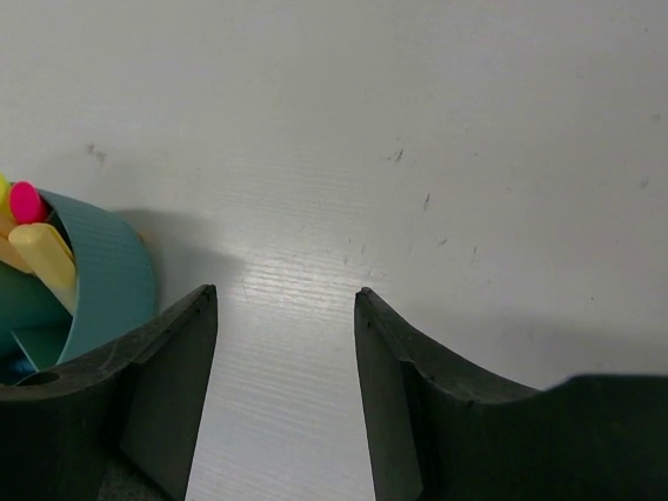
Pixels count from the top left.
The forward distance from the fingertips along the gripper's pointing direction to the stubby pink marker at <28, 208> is 0.103 meters.
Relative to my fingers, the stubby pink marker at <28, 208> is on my left.
